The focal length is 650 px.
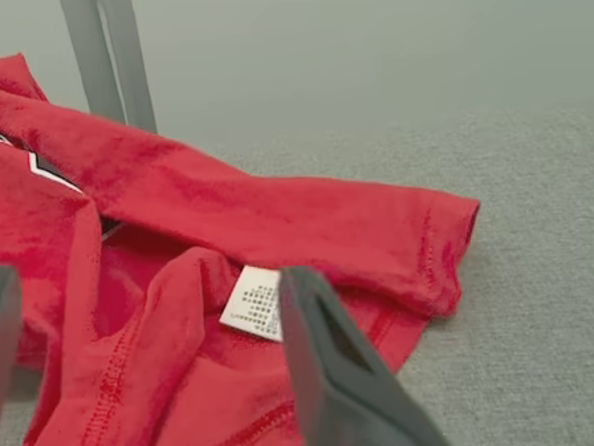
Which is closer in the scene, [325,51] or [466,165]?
[466,165]

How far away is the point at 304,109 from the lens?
0.766 metres

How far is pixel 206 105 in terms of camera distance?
0.753 metres

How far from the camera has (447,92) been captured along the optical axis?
0.771 metres

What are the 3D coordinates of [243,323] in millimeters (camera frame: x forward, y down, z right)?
(265, 40, -21)

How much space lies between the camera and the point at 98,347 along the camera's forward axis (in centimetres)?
21.2

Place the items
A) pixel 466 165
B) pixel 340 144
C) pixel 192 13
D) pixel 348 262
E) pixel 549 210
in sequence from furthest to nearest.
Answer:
pixel 192 13 > pixel 340 144 > pixel 466 165 > pixel 549 210 > pixel 348 262

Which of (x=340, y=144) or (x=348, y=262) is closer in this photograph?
(x=348, y=262)

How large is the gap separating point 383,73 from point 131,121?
0.927 feet

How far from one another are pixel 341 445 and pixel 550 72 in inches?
29.55

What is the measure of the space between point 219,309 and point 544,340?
0.393 ft

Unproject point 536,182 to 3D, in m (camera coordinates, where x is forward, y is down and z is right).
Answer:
(0.368, -0.020, 0.115)

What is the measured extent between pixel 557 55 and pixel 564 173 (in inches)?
17.08

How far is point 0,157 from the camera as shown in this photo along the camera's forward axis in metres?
0.279

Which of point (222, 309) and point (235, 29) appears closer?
point (222, 309)

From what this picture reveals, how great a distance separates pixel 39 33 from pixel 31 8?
0.094 feet

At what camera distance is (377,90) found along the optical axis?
2.506 ft

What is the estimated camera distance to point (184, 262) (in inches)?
10.03

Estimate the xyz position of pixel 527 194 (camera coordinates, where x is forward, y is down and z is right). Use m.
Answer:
(0.356, -0.013, 0.108)

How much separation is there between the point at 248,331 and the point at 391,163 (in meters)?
0.170

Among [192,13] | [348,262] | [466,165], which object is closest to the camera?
[348,262]

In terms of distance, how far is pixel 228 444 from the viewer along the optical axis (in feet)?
0.655

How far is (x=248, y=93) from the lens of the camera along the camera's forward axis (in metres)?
0.751
